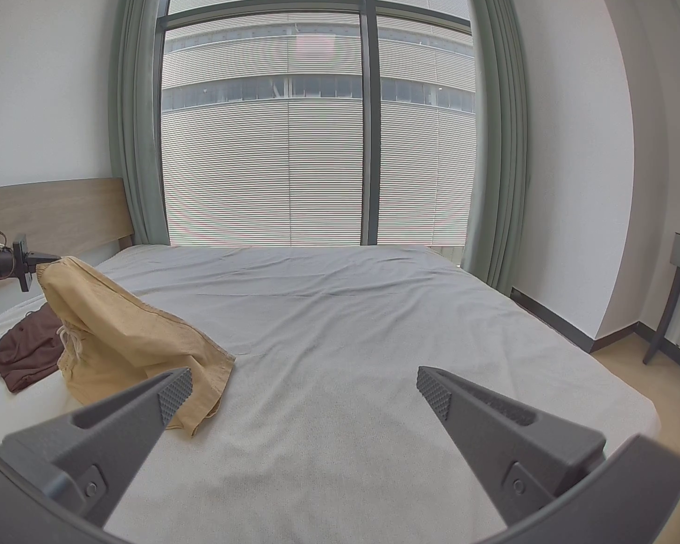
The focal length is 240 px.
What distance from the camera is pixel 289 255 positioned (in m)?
1.269

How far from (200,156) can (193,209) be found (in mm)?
359

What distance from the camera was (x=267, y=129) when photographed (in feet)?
4.327

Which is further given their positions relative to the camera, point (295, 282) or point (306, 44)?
point (306, 44)

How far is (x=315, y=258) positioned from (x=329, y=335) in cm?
66.1

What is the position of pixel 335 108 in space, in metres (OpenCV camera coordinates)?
(-0.004, -1.033, 1.344)

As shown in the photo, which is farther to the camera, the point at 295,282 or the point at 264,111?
the point at 264,111

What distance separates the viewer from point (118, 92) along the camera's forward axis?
871mm

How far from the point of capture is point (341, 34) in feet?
3.829

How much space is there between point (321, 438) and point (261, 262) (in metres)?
0.919

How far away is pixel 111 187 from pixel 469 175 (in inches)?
92.13

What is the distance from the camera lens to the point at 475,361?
1.735 ft

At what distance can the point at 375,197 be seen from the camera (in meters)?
1.447

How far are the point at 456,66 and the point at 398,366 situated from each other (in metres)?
1.863

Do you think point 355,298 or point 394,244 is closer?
point 355,298

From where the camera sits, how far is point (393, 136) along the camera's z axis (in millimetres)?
1358

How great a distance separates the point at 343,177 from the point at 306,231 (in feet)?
1.416

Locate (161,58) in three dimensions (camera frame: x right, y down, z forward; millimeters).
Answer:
(-1179, -1455, 987)

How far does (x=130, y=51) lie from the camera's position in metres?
0.771

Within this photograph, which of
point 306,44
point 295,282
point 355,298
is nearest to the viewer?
point 355,298

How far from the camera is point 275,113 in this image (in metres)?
1.292

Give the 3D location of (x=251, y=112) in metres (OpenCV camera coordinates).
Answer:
(-0.535, -1.004, 1.261)

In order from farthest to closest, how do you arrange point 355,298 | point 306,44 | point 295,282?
point 306,44, point 295,282, point 355,298
